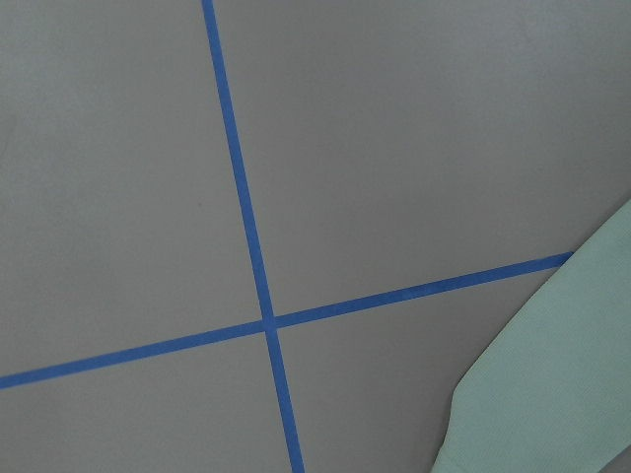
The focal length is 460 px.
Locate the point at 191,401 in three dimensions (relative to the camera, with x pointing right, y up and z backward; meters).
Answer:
(-0.102, -0.134, -0.378)

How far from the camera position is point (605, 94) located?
0.407 metres

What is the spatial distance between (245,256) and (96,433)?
0.619 feet

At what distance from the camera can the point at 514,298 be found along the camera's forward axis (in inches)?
15.13

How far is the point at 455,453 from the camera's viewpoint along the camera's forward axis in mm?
363

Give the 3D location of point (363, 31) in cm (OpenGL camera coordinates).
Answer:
(4.3, 19.1, -42.0)

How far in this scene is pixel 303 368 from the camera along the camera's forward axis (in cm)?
38.0

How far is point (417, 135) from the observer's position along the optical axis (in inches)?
15.96

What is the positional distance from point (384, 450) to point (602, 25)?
0.424 m

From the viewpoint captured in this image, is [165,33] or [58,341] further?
[165,33]

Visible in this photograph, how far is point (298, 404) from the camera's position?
376mm

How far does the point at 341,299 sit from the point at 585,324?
7.93 inches

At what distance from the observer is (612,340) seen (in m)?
0.375

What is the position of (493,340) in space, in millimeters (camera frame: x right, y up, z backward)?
(147, -84, -380)

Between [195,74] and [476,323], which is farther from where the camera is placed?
[195,74]

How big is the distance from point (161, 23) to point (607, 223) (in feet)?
1.425

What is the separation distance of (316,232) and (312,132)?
0.090 metres

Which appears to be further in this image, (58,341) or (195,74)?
(195,74)

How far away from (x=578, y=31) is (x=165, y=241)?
16.40 inches

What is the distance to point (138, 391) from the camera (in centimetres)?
38.0

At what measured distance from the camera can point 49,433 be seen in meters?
0.377
